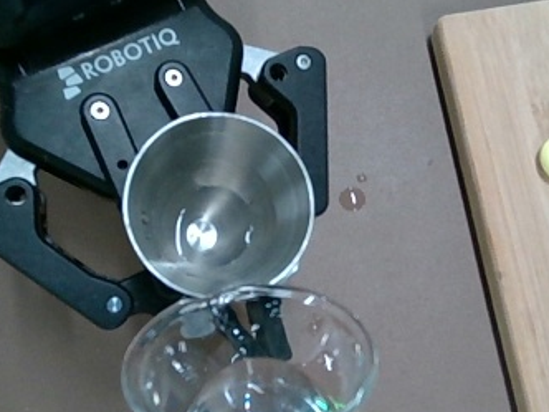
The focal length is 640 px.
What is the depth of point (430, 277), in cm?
30.1
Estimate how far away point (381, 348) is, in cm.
29.4
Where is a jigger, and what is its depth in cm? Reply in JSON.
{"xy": [219, 192], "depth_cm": 17.2}
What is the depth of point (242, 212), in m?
0.173
